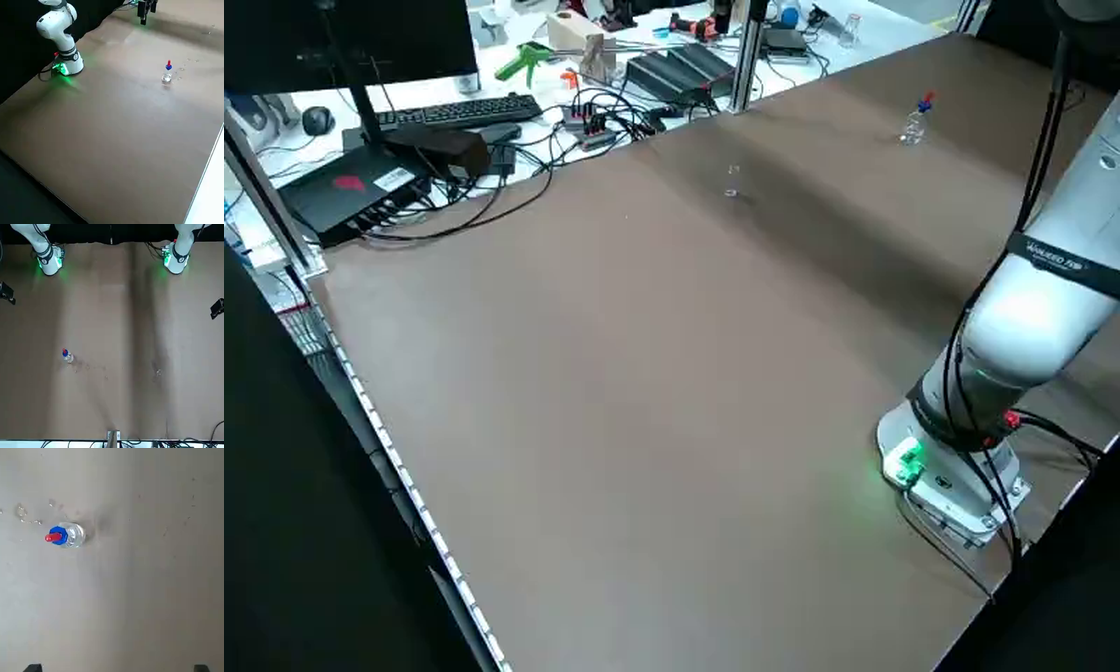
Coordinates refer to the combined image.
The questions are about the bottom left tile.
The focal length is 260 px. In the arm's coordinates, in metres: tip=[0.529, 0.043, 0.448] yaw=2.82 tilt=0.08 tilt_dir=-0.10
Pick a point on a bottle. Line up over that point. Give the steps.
Bottle: pixel (65, 536)
Spot straight below the gripper: (146, 575)
Error right in the picture ≈ -0.152 m
Error up in the picture ≈ 0.089 m
Picture right, in the arm's axes = (cos(yaw), sin(yaw)) = (cos(2.82), sin(2.82)) = (-0.949, 0.316)
Picture up, in the arm's axes = (-sin(yaw), cos(yaw)) = (-0.316, -0.949)
Move = error right * picture right + error up * picture up = -0.152 * (-0.949, 0.316) + 0.089 * (-0.316, -0.949) = (0.116, -0.132) m
Goal = tip + move = (0.529, 0.043) + (0.116, -0.132) = (0.645, -0.089) m
Distance to move = sqrt(0.116^2 + (-0.132)^2) = 0.176 m
Lined up before moving (within 0.02 m)? 0.176 >= 0.02, so no
